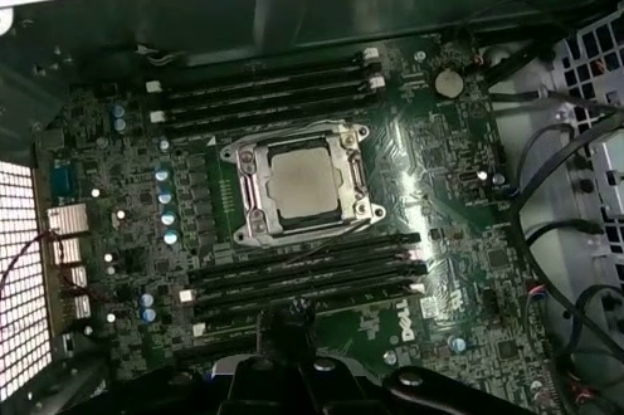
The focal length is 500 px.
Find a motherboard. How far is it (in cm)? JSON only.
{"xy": [332, 177], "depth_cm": 33.1}
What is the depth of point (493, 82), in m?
0.37
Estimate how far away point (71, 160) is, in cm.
33.4
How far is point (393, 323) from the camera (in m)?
0.33
